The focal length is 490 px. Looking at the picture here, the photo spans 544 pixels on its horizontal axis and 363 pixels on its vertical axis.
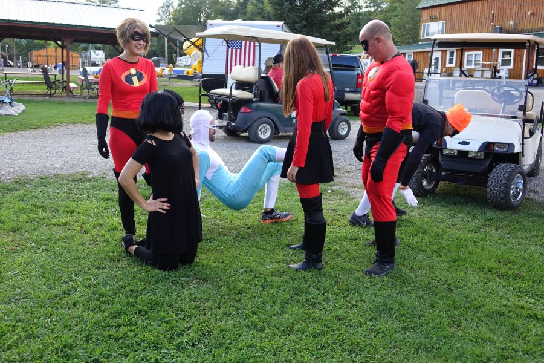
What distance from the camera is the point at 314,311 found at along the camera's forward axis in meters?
3.45

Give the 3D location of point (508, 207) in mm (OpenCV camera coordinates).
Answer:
(2938, 327, 6137)

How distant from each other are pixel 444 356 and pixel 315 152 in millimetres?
1716

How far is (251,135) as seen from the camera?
11.3 meters

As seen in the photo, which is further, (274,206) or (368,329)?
(274,206)

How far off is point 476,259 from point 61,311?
3.49 m

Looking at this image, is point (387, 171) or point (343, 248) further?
point (343, 248)

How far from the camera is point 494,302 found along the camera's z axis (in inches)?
145

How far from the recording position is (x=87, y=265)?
405 centimetres

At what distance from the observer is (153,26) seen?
65.3 ft

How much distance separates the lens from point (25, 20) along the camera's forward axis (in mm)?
19484

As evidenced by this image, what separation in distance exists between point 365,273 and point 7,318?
265cm

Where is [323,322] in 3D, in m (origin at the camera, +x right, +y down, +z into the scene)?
(0.34, 0.94, 3.29)

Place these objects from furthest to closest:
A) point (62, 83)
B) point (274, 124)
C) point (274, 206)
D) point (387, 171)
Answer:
point (62, 83), point (274, 124), point (274, 206), point (387, 171)

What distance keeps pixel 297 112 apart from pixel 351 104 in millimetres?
14910

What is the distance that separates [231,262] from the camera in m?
4.24

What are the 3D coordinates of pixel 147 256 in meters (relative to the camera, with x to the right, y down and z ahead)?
(-1.01, 0.61, 4.02)

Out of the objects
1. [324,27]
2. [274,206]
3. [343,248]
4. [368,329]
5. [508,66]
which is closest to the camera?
[368,329]

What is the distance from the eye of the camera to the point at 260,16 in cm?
2702

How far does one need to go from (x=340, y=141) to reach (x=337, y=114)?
0.67m

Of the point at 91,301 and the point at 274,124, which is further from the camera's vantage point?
the point at 274,124

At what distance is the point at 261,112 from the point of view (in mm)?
11242

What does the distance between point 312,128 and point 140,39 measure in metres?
1.73
